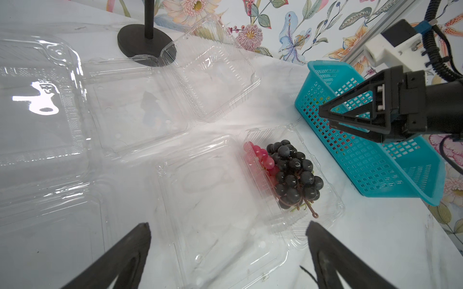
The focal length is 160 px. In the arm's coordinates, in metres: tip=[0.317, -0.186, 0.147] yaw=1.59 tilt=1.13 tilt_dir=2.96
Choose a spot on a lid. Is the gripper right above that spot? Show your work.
Lid: at (230, 249)
Going straight down, the gripper lands at: (186, 249)
Error right in the image ≈ 0.058 m
Error up in the image ≈ 0.002 m
Image right, in the arm's axes = (cos(yaw), sin(yaw)) = (cos(1.59), sin(1.59)) = (-0.019, 1.000)
Image up, in the arm's axes = (-sin(yaw), cos(yaw)) = (-1.000, -0.019)
Move = error right × image right + error up × image up = 0.058 × (-0.019, 1.000) + 0.002 × (-1.000, -0.019) = (-0.003, 0.058) m
Goal = tip + move = (0.317, -0.186) + (-0.003, 0.058) = (0.314, -0.128) m
Length of the move = √((-0.003)² + 0.058²) = 0.058 m
Lined up (within 0.02 m)? 0.058 ≥ 0.02, so no
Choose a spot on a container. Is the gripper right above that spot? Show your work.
Container: at (147, 102)
Going straight down, the gripper lands at: (186, 249)
Error right in the image ≈ -0.097 m
Error up in the image ≈ 0.198 m
Image right, in the arm's axes = (cos(yaw), sin(yaw)) = (cos(1.59), sin(1.59)) = (-0.019, 1.000)
Image up, in the arm's axes = (-sin(yaw), cos(yaw)) = (-1.000, -0.019)
Move = error right × image right + error up × image up = -0.097 × (-0.019, 1.000) + 0.198 × (-1.000, -0.019) = (-0.196, -0.101) m
Goal = tip + move = (0.317, -0.186) + (-0.196, -0.101) = (0.121, -0.287) m
Length of the move = √((-0.196)² + (-0.101)²) = 0.220 m
Lined up (within 0.02 m)? 0.220 ≥ 0.02, so no
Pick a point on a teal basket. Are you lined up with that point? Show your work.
Teal basket: at (401, 170)
Going straight down, the gripper lands at: (186, 249)
Error right in the image ≈ 0.337 m
Error up in the image ≈ 0.112 m
Image right, in the arm's axes = (cos(yaw), sin(yaw)) = (cos(1.59), sin(1.59)) = (-0.019, 1.000)
Image up, in the arm's axes = (-sin(yaw), cos(yaw)) = (-1.000, -0.019)
Move = error right × image right + error up × image up = 0.337 × (-0.019, 1.000) + 0.112 × (-1.000, -0.019) = (-0.118, 0.335) m
Goal = tip + move = (0.317, -0.186) + (-0.118, 0.335) = (0.199, 0.149) m
Length of the move = √((-0.118)² + 0.335²) = 0.355 m
Lined up (within 0.02 m)? 0.355 ≥ 0.02, so no
